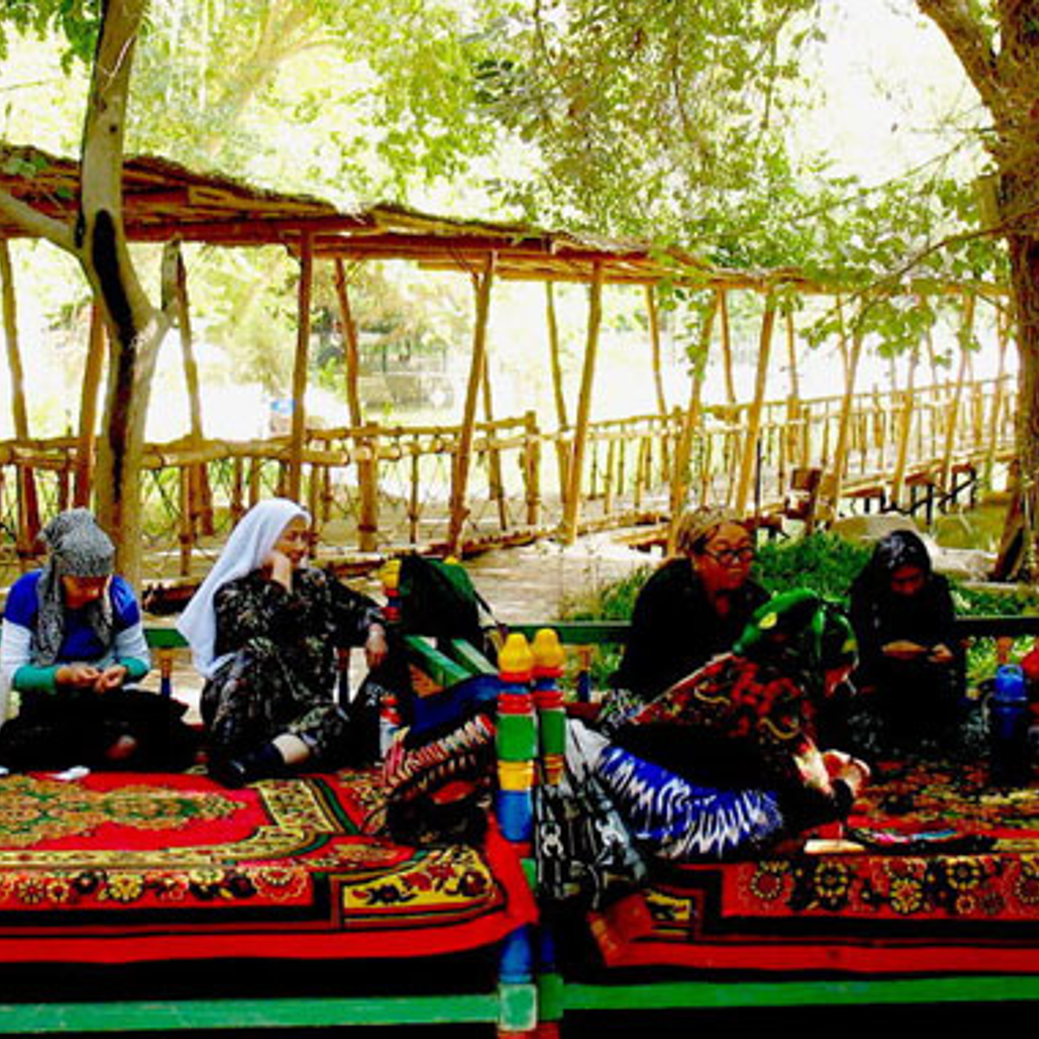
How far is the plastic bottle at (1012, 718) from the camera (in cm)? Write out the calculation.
Edge pixels: (1010, 663), (1009, 786)
True size ~ 36.5 cm
Apparent size = sqrt((1010 - 1009)**2 + (786 - 663)**2) = 123 px
Focal length ~ 1980 px
Depth = focal length * true size / apparent size = 1980 * 36.5 / 123 = 587.6 cm
